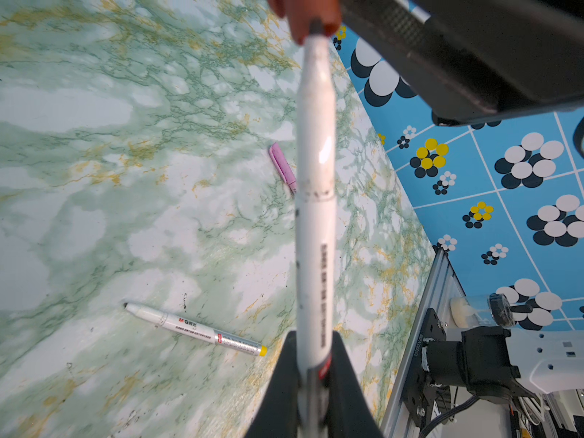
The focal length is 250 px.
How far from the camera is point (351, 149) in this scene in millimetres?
487

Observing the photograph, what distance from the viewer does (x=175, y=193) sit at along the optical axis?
245 millimetres

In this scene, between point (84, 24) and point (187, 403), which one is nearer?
point (187, 403)

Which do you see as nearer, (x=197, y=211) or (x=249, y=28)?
(x=197, y=211)

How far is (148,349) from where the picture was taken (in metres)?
0.204

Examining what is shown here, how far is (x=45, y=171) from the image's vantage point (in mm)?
192

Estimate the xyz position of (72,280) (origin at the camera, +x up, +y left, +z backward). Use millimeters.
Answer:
(-39, 152, -187)

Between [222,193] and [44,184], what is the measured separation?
5.25 inches

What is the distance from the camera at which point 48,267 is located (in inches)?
7.15

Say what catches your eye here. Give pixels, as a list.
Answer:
- dark nib (315, 28)

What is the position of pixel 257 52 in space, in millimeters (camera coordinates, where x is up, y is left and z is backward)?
(249, 53, -380)

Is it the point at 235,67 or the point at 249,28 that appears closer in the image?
the point at 235,67

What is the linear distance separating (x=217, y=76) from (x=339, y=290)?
0.317 meters

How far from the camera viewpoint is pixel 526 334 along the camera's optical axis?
32.4 cm

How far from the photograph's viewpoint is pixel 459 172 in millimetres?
564

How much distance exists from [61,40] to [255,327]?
0.297 meters

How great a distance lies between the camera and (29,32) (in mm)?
206

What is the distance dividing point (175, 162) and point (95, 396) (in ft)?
0.583
